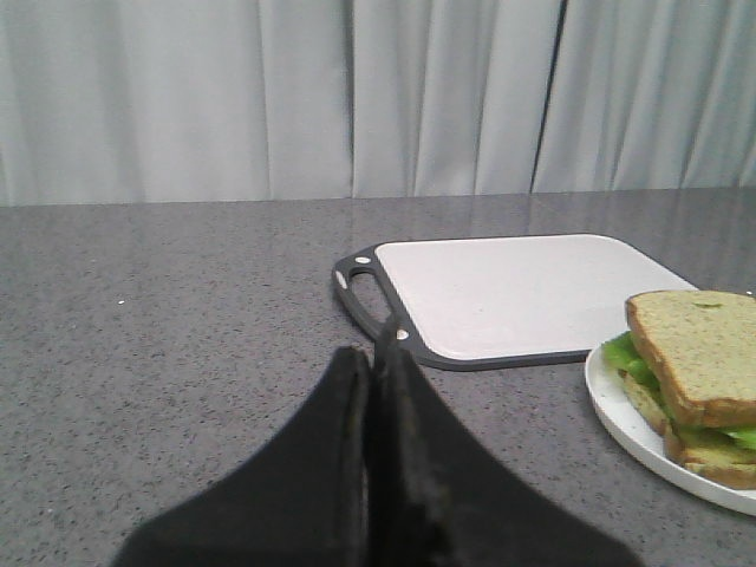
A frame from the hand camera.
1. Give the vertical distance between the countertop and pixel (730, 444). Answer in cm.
2.6 centimetres
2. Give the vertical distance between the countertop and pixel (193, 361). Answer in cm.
0.0 centimetres
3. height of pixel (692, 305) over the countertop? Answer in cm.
6.1 centimetres
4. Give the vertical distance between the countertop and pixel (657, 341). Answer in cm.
6.0 centimetres
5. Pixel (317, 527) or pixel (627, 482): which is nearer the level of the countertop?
pixel (627, 482)
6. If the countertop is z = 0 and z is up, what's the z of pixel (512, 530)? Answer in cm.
20.7 centimetres
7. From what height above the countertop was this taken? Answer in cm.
25.7 centimetres
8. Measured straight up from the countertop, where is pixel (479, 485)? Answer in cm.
20.3 centimetres
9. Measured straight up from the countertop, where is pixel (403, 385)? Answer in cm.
19.5 centimetres
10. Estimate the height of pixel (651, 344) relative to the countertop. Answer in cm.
5.8 centimetres
